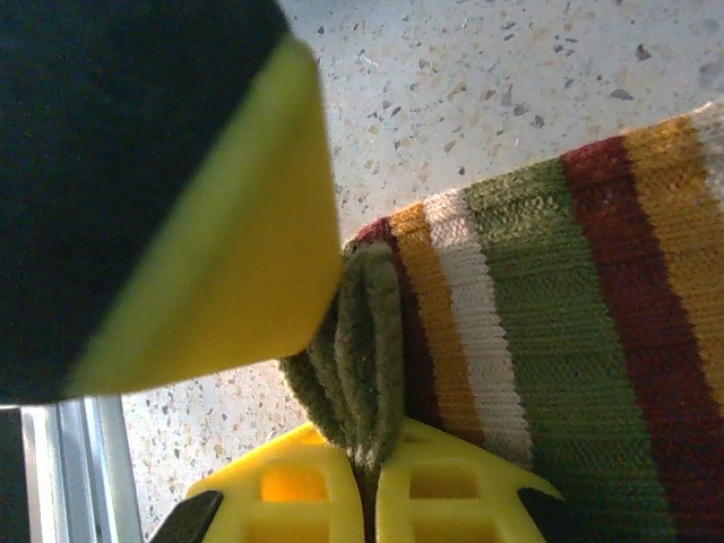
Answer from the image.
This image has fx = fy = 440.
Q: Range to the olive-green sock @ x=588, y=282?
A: 6.9 cm
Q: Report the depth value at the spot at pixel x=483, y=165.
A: 9.5 cm
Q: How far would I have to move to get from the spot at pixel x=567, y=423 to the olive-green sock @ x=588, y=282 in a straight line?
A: 2.3 cm
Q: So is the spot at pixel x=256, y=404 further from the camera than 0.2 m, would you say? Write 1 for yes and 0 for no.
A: 0
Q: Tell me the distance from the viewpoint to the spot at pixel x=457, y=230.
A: 8.2 cm
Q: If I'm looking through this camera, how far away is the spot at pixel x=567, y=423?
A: 7.0 cm
